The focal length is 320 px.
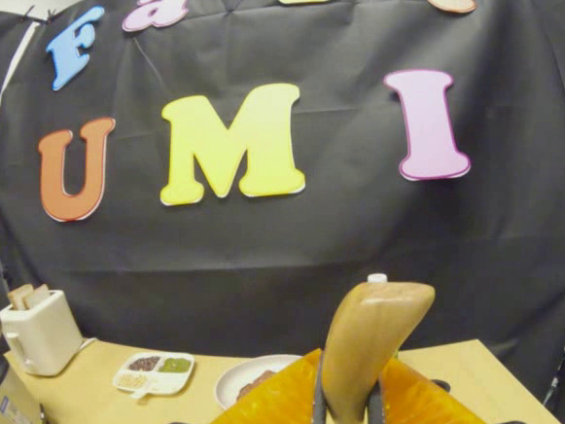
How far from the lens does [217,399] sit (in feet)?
1.334

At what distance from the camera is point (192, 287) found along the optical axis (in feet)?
2.381

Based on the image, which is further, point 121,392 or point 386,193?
point 386,193

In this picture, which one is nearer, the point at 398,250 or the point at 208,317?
the point at 398,250

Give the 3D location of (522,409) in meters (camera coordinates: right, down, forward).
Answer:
(0.336, 0.332, 0.261)

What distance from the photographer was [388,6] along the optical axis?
646mm

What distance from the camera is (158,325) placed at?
0.737 meters

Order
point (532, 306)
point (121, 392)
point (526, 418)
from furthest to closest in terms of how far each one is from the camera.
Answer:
point (532, 306), point (121, 392), point (526, 418)

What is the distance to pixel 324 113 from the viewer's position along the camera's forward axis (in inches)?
27.11

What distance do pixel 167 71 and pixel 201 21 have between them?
198 mm

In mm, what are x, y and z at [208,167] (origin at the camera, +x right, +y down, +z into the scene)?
(-179, -120, 728)

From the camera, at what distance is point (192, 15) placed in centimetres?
72.0

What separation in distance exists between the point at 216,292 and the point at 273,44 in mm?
723

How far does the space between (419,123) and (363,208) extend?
10.18 inches

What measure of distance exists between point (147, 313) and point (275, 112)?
0.665 meters

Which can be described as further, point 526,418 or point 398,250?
point 398,250

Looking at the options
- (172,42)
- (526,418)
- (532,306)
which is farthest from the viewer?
(172,42)

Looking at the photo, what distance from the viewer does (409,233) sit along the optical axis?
0.644 m

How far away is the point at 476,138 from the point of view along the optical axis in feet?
1.978

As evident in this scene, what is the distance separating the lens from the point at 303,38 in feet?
2.288

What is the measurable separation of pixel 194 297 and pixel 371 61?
78.7 cm

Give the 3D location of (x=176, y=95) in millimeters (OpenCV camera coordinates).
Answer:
(-288, -342, 734)

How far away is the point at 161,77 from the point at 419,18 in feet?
2.328
